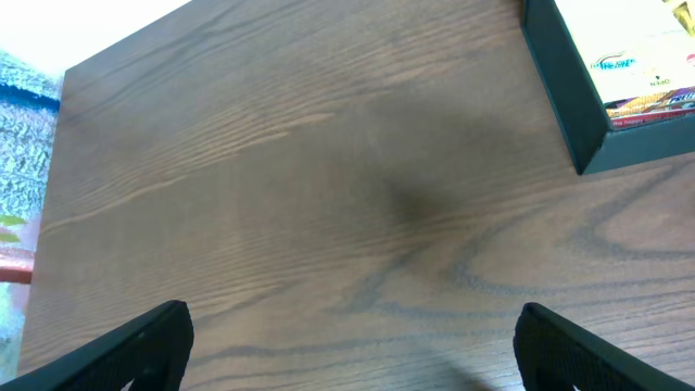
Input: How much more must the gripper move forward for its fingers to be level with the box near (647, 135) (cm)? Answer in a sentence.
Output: Depth-wise, along the approach, the box near (647, 135) lies in front of the fingers by 17.7 centimetres.
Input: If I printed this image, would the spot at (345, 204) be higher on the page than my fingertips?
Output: Yes.
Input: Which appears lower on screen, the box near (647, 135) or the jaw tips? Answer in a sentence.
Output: The jaw tips are lower in the photo.
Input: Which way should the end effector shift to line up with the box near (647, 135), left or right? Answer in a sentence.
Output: To reach the box near (647, 135), the hand has to go right.
